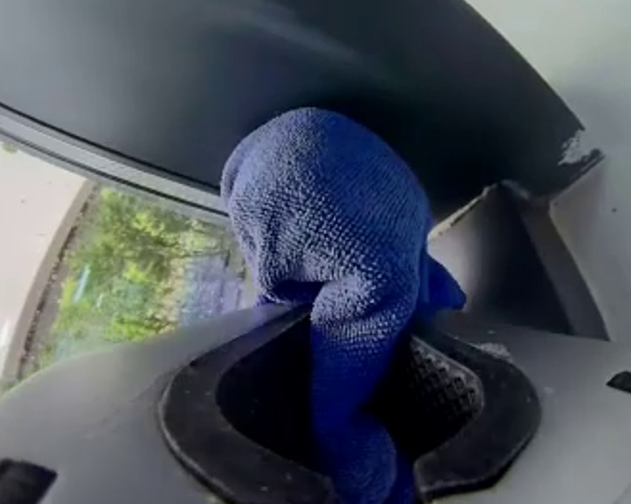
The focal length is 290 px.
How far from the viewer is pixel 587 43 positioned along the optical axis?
99 mm

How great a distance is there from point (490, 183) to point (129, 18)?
14.3cm

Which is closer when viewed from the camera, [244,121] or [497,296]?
[244,121]

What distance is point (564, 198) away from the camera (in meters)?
0.120

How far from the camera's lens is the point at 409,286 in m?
0.083

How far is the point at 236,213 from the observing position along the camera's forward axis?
90 millimetres

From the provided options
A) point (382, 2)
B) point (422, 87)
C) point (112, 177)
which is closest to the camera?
point (382, 2)

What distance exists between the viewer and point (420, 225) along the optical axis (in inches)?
3.44

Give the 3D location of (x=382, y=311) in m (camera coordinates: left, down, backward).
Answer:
(-0.019, 0.017, -0.083)

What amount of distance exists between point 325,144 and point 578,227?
135 mm

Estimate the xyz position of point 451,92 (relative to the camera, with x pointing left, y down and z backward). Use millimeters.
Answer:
(-42, -47, -73)

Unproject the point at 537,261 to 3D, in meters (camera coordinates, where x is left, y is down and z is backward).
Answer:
(-0.087, 0.009, -0.100)

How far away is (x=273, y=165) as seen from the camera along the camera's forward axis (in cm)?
8.2

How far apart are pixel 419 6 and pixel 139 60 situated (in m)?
0.080

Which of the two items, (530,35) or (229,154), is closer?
(229,154)

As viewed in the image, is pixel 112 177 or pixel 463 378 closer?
pixel 463 378

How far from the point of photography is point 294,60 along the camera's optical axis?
0.065 m

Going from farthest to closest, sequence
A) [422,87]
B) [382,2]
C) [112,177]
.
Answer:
[112,177] > [422,87] > [382,2]

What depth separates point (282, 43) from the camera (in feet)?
0.199

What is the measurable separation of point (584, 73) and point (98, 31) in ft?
0.749

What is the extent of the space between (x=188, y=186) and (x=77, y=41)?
0.066 meters

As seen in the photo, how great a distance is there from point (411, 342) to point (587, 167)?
12.4cm

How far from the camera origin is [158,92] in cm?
7.2
